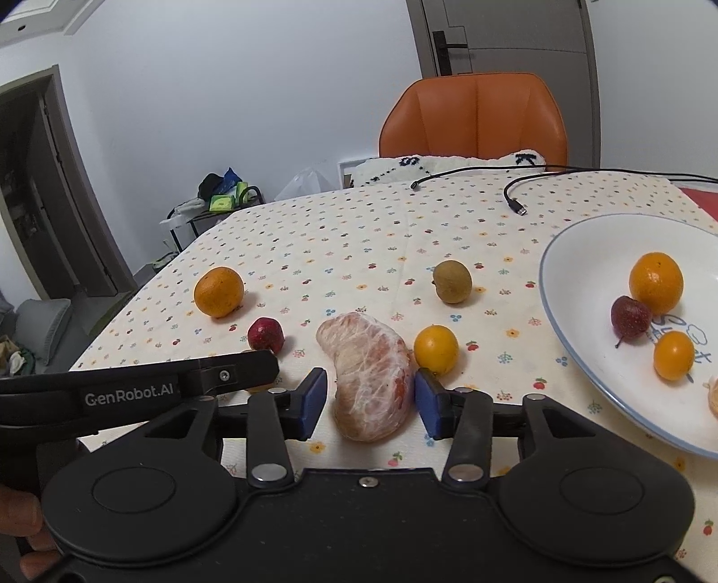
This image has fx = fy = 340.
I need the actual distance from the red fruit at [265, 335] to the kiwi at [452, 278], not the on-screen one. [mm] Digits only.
123
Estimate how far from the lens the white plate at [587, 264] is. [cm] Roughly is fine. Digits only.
18
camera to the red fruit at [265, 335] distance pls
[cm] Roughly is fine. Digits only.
20
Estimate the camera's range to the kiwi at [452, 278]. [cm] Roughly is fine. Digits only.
21
